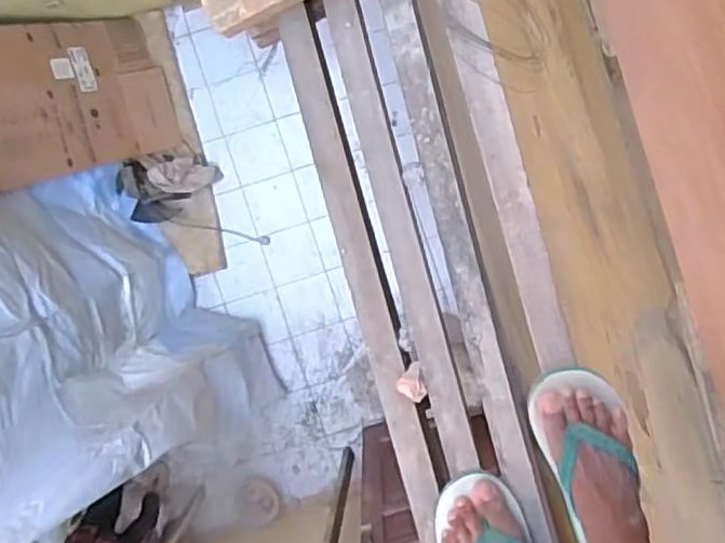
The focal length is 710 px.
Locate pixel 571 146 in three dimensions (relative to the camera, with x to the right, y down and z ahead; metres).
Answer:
(0.396, -0.238, 1.302)

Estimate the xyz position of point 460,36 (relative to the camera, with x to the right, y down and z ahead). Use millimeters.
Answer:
(117, -280, 814)

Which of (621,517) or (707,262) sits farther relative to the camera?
(621,517)

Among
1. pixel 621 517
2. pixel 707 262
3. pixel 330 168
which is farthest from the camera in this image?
pixel 330 168

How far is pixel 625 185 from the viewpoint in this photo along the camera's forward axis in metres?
1.122

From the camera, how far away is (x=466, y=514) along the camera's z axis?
2.912 feet

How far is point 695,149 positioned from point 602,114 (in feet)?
1.716

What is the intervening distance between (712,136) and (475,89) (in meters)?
0.313

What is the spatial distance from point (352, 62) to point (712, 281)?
47.7 centimetres

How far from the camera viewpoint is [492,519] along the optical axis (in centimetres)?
87.8

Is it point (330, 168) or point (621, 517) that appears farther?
point (330, 168)

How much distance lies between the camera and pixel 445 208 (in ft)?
2.836

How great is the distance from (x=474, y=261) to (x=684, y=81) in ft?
1.156

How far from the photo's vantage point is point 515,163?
839 mm

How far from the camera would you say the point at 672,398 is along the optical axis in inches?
49.43

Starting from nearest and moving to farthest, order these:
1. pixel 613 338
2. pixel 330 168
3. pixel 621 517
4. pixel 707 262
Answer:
pixel 707 262, pixel 621 517, pixel 330 168, pixel 613 338

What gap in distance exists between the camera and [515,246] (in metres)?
0.852

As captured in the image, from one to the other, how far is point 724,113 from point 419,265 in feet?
1.346

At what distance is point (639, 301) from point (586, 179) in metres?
0.244

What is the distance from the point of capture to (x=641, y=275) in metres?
1.172

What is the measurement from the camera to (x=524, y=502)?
0.909 metres

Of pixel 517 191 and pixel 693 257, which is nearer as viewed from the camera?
pixel 693 257

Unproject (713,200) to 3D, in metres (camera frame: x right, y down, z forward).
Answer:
(0.318, -0.064, 0.615)
